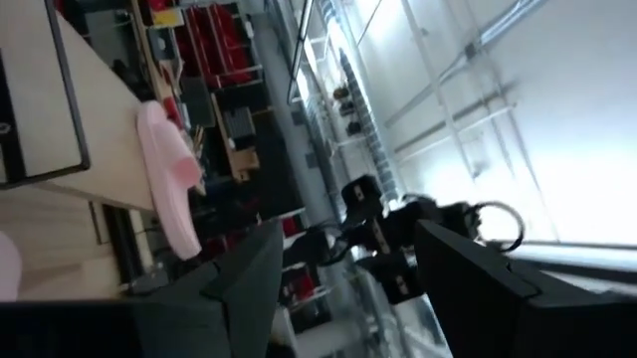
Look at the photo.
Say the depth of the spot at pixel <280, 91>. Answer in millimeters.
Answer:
Roughly 4946 mm.
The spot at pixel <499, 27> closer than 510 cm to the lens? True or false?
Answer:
True.
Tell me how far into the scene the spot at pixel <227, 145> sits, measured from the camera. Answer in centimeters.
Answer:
Roughly 464.9 cm.
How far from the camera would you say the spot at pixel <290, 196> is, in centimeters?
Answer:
Roughly 463.9 cm.
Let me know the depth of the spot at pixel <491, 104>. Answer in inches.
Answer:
Roughly 106.5 in.
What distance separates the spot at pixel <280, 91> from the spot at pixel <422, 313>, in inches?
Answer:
Roughly 144.4 in.
